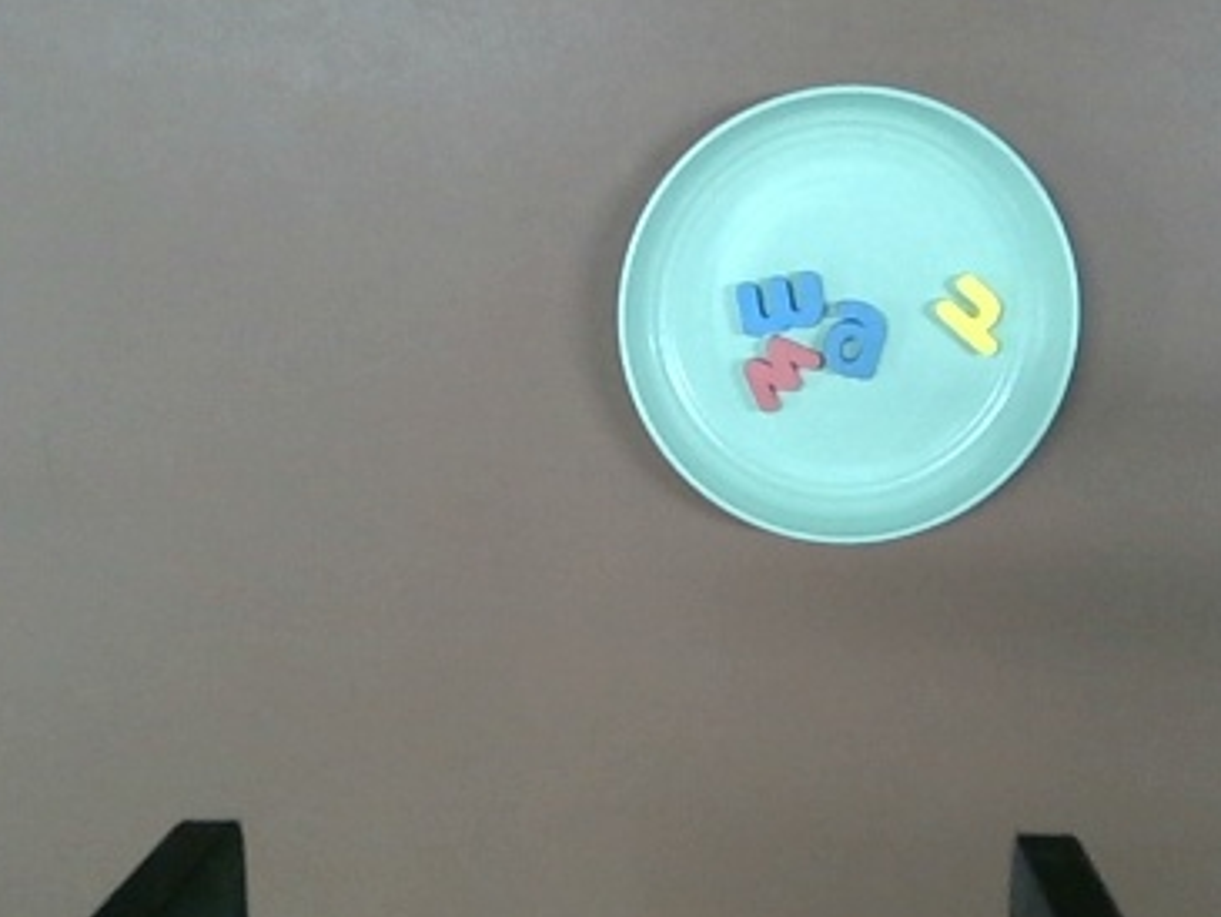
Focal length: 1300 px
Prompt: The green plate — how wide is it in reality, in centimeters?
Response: 19.8 centimetres

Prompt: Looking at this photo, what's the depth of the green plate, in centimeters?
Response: The camera is 57.3 centimetres from the green plate.

